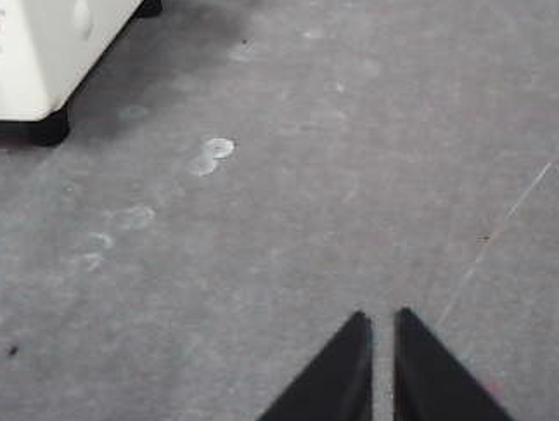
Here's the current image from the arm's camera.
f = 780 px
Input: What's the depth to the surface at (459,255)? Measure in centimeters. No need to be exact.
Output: approx. 30 cm
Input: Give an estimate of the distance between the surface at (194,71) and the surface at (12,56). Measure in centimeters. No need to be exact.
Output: approx. 12 cm
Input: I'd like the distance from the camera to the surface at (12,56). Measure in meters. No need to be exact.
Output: approx. 0.33 m
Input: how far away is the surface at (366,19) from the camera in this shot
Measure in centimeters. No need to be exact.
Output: approx. 47 cm
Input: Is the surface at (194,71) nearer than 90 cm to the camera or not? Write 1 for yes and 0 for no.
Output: 1
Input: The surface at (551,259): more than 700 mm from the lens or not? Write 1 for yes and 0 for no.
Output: 0
